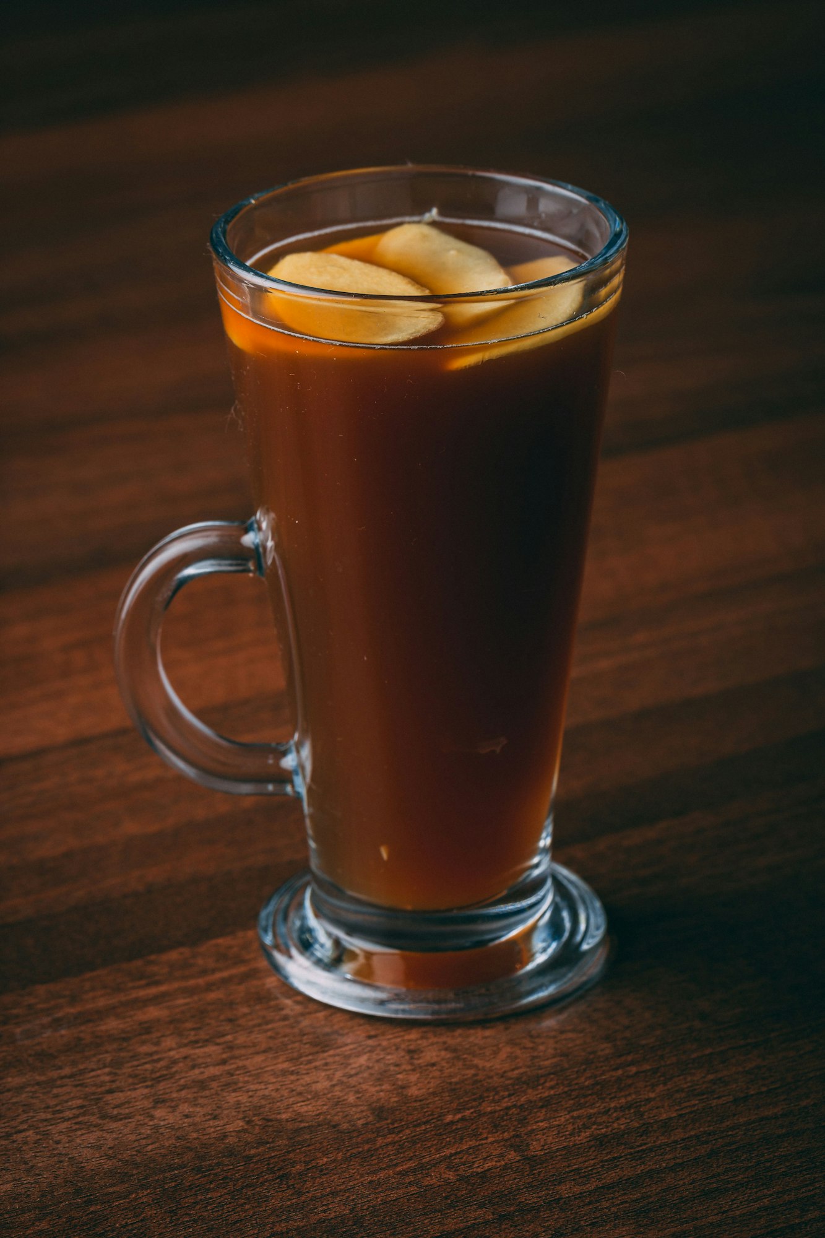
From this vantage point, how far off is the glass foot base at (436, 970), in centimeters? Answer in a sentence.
The glass foot base at (436, 970) is at a depth of 41.0 centimeters.

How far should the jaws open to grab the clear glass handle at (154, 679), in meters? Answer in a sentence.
The estimated width of the clear glass handle at (154, 679) is 0.036 meters.

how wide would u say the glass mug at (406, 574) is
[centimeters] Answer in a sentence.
The real width of the glass mug at (406, 574) is roughly 8.5 centimeters.

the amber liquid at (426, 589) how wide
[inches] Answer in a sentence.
The breadth of the amber liquid at (426, 589) is about 2.2 inches.

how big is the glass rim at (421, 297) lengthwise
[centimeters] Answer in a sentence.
The object referred to as the glass rim at (421, 297) is roughly 7.5 centimeters long.

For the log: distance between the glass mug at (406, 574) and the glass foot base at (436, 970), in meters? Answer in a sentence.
The glass mug at (406, 574) and the glass foot base at (436, 970) sit about 0.086 meters from each other.

